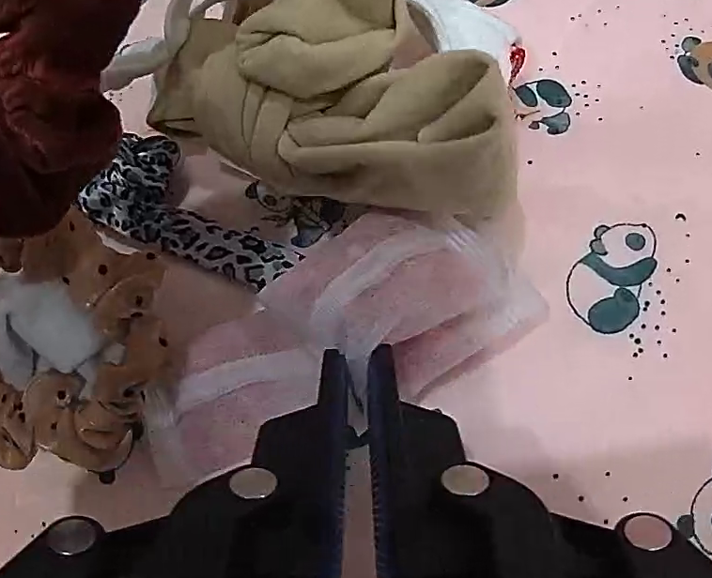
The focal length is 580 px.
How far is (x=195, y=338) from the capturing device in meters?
0.152

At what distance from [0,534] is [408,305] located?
13.9 cm

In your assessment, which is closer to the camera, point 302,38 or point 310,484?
point 310,484

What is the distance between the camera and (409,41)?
117 mm

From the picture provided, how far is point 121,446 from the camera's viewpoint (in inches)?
5.54

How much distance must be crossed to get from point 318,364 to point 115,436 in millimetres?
58

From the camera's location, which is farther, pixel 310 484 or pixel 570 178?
pixel 570 178

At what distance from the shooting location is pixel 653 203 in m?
0.141

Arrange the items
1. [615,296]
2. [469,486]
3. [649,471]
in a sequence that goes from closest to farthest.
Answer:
1. [469,486]
2. [649,471]
3. [615,296]

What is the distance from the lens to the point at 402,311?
0.416 ft

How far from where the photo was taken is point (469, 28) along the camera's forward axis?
0.131 m

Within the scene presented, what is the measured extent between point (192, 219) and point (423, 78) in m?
0.087

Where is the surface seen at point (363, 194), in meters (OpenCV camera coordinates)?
(0.002, -0.021, 0.128)

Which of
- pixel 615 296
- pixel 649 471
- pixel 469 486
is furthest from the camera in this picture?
pixel 615 296

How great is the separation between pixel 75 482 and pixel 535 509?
0.413 ft

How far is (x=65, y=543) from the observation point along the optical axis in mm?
66

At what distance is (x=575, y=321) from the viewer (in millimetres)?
132

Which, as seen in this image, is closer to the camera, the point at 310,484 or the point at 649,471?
the point at 310,484

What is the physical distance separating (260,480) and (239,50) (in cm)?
9.5

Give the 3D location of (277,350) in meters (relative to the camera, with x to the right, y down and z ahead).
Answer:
(-0.019, 0.015, 0.138)

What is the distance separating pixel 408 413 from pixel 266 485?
1.26 inches

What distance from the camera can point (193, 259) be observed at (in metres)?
0.166

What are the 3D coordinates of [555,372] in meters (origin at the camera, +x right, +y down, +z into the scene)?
(0.046, 0.020, 0.128)
